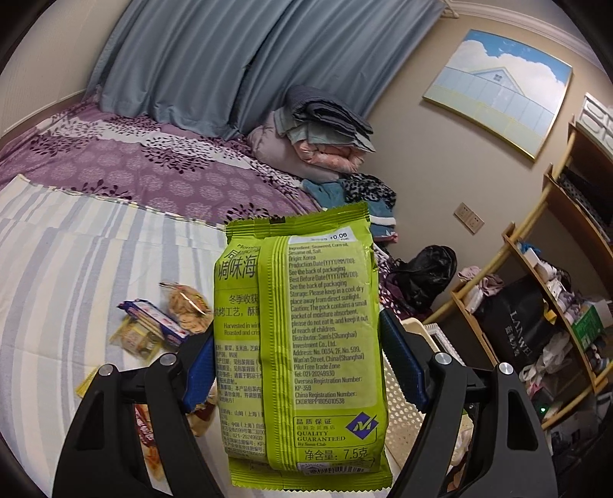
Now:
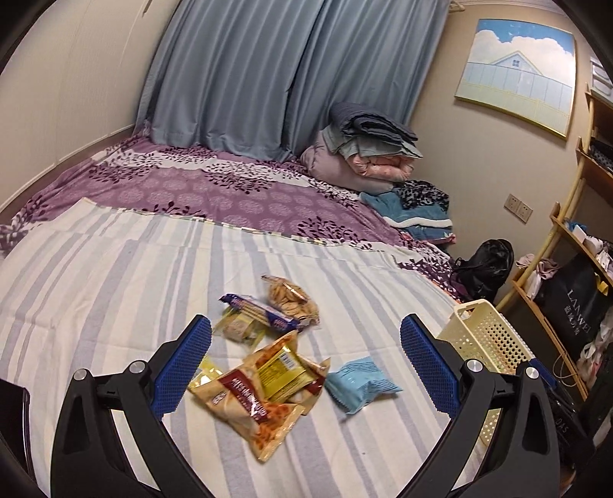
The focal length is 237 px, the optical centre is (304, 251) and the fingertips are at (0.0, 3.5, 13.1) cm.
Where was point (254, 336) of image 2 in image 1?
[151, 347]
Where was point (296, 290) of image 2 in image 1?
[195, 301]
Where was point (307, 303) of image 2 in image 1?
[205, 316]
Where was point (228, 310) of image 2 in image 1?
[126, 318]
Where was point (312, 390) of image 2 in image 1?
[201, 415]
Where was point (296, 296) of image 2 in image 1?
[193, 308]
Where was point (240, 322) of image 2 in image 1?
[135, 334]
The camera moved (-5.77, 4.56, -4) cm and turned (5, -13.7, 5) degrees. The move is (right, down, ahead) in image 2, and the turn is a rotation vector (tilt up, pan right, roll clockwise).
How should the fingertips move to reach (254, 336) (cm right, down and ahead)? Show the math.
Same point in image 1: (151, 347)
Lens distortion: too large to triangulate
Depth by eye ~ 30.6 cm
Right of the camera ~ -6.8 cm
Down from the camera ~ 11.6 cm
From the fingertips = (right, down, depth) - fingertips = (-6.8, 11.6, 30.6) - (0.0, 3.5, 13.1) = (-6.8, 8.1, 17.5) cm
Between the fingers? no
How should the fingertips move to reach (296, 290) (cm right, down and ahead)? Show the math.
Same point in image 1: (195, 301)
Lens distortion: too large to triangulate
Depth by eye ~ 35.3 cm
Right of the camera = (x - centre x) * depth / focal length = (296 - 304) * 35.3 / 237 = -1.2 cm
Down from the camera = (y - centre y) * depth / focal length = (290 - 251) * 35.3 / 237 = 5.8 cm
From the fingertips = (right, down, depth) - fingertips = (-1.2, 5.8, 35.3) - (0.0, 3.5, 13.1) = (-1.2, 2.3, 22.2) cm
Between the fingers? no
